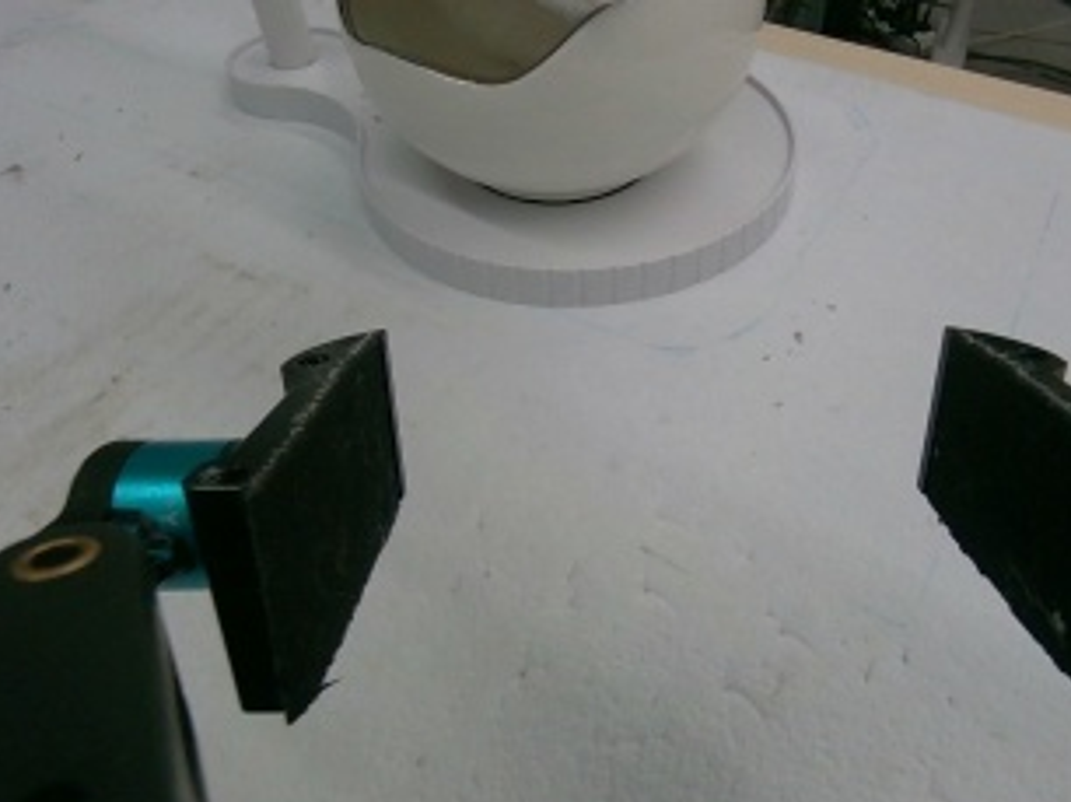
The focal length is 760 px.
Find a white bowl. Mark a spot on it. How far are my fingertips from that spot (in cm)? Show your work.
Where the fingertips would meet: pixel (661, 464), depth ≈ 11.2 cm
White bowl: pixel (554, 99), depth ≈ 20.9 cm
Ahead = object depth - fingertip depth = 20.9 - 11.2 = 9.7 cm
Right of the fingertips ≈ -2.2 cm
Down from the fingertips ≈ -9.4 cm
Total distance = √(ahead² + right² + down²) = √(9.7² + (-2.2)² + (-9.4)²) = 13.7 cm
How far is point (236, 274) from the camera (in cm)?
26.2
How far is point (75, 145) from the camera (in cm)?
31.8
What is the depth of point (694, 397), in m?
0.22
